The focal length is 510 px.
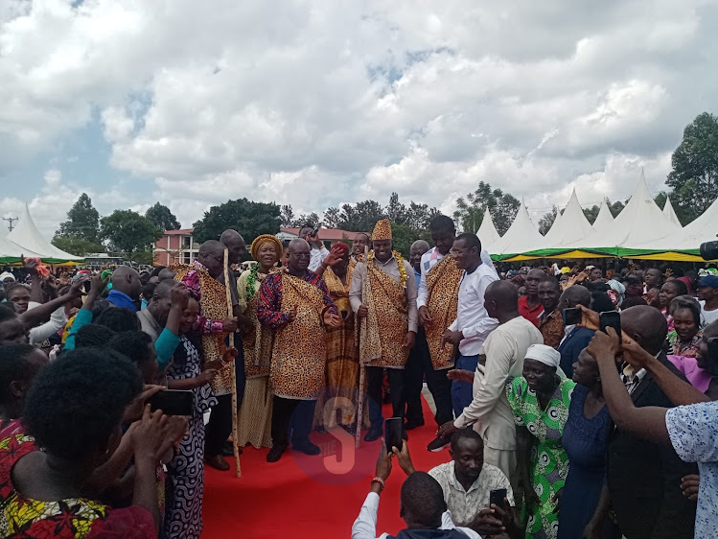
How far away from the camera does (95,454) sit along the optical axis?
61.2 inches

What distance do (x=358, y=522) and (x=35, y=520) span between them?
135cm

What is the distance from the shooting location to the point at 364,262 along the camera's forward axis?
5.24 m

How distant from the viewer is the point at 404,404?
5.32 metres

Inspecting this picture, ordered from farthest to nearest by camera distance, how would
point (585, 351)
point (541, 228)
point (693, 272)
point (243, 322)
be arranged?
point (541, 228)
point (693, 272)
point (243, 322)
point (585, 351)

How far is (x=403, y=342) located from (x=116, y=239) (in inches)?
1858

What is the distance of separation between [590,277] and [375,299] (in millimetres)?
7937

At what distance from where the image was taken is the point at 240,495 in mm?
3939

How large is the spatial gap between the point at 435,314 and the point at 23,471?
13.6ft

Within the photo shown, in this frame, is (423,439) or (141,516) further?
(423,439)

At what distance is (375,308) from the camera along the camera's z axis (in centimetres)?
519

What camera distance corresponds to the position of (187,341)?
10.9 feet

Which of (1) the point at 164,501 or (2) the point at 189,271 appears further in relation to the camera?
(2) the point at 189,271

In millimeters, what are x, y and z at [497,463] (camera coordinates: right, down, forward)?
(894, 1249, 3290)

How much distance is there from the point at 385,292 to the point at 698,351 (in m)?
2.76

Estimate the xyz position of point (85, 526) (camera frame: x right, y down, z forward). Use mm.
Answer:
(-757, 710, 1415)

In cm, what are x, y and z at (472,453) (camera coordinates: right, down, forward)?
(63, 102, 283)

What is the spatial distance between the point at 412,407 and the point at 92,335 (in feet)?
12.3

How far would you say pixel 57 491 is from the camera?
1502 mm

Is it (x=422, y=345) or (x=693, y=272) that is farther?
(x=693, y=272)

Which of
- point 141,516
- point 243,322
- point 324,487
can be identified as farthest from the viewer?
point 243,322

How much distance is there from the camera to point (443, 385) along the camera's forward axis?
5387 mm

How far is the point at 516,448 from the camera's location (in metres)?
3.29
